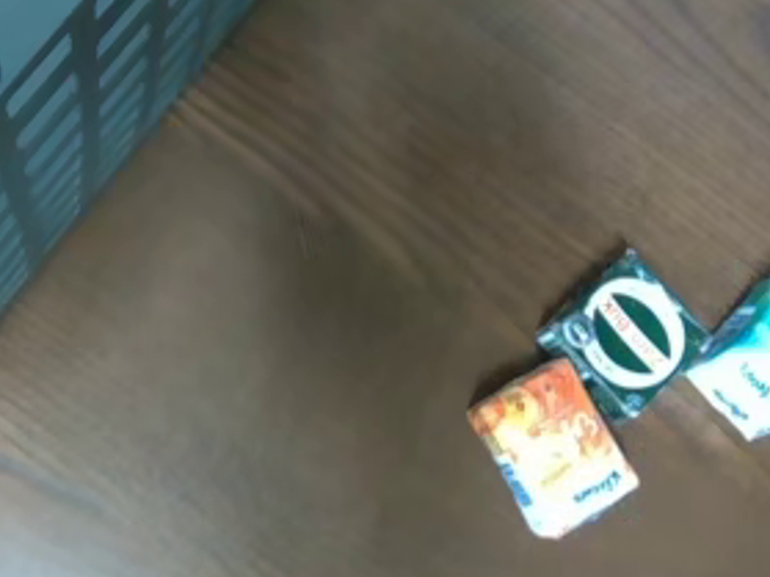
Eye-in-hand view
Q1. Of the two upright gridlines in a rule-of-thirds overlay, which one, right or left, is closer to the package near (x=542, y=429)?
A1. right

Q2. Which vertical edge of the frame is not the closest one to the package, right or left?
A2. left

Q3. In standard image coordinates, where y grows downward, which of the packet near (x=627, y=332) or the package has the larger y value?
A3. the package

